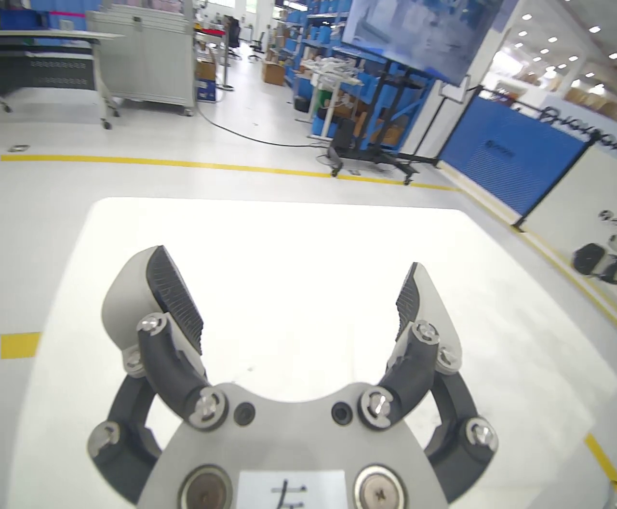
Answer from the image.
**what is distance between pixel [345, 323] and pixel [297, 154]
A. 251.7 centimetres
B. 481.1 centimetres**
A. 251.7 centimetres

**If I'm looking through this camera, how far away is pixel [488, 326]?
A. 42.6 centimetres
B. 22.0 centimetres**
A. 42.6 centimetres

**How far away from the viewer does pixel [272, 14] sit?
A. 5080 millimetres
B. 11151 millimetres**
A. 5080 millimetres

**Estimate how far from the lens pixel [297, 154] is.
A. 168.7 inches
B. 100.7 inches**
B. 100.7 inches

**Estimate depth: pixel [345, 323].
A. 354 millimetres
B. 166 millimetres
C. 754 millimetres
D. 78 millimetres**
A. 354 millimetres

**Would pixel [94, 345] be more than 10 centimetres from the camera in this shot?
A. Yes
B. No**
A. Yes

